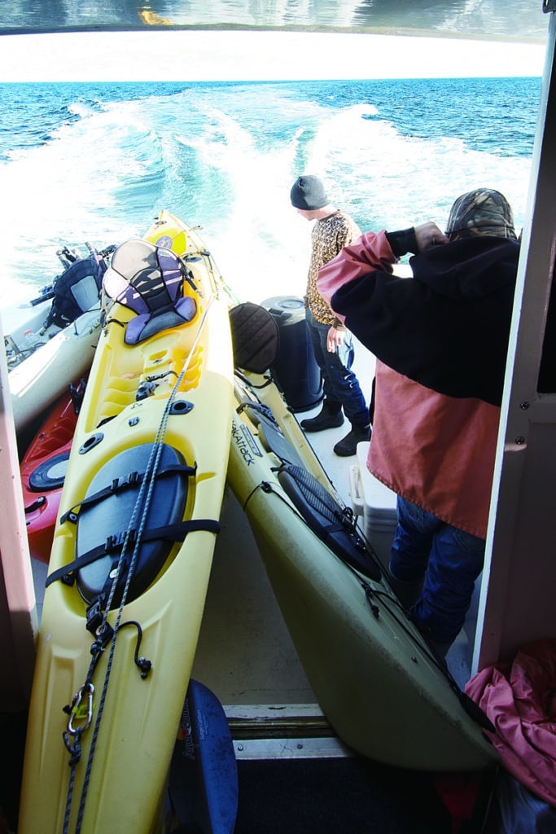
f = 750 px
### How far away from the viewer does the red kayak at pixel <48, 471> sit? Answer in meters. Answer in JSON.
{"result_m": 3.469}

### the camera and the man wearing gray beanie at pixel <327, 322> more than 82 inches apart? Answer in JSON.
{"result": true}

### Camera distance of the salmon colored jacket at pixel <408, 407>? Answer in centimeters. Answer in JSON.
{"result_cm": 220.8}

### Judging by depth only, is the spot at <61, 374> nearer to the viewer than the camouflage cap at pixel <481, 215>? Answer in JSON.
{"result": false}

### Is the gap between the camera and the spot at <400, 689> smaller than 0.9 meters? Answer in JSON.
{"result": false}

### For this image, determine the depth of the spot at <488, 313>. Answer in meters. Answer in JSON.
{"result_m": 1.939}

